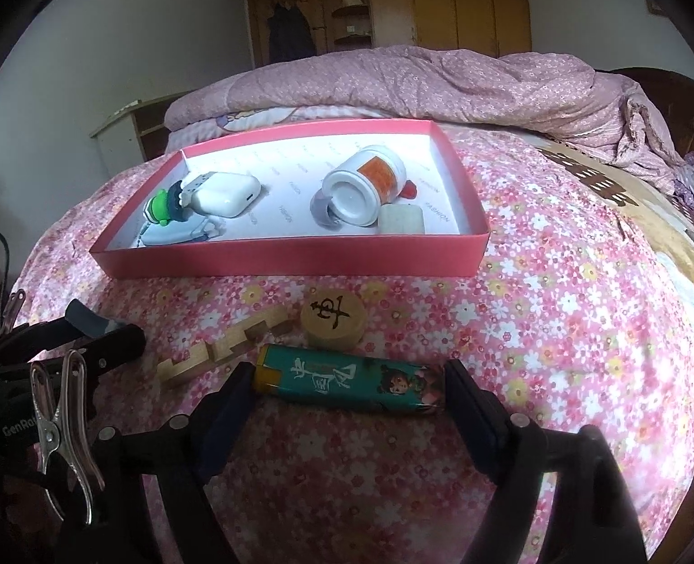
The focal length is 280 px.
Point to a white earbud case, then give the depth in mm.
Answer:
(226, 195), 190 mm

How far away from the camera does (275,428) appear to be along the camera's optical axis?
0.11 metres

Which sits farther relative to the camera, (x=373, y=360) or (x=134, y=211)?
(x=134, y=211)

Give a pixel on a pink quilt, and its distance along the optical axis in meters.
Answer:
[418, 81], 0.558 meters

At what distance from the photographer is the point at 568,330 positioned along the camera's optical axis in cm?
11.6

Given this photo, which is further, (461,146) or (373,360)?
(461,146)

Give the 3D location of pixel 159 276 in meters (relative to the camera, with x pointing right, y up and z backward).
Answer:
(-0.134, 0.005, -0.167)

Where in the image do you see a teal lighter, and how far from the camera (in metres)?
[350, 385], 0.103 metres

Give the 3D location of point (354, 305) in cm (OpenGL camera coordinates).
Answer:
(0.4, -1.1, -13.0)

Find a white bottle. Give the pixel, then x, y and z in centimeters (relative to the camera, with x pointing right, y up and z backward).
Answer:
[363,190], at (0.9, 5.2, -15.2)

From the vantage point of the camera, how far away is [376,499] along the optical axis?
0.275 ft

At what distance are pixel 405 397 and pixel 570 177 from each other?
1.141ft

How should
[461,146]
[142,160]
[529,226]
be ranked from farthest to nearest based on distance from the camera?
[142,160] → [461,146] → [529,226]

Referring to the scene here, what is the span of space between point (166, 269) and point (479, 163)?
26.2 cm

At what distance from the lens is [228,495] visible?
0.09 meters

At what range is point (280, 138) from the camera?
256 mm

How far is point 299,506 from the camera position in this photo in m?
0.08

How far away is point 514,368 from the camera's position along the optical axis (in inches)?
4.34

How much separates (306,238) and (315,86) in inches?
26.95

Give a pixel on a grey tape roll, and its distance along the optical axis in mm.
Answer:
[321, 210], 172 mm

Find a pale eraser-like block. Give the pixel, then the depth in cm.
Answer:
(403,219), 14.2 cm

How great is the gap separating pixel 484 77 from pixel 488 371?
70.3 cm

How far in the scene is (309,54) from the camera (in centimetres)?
243.0
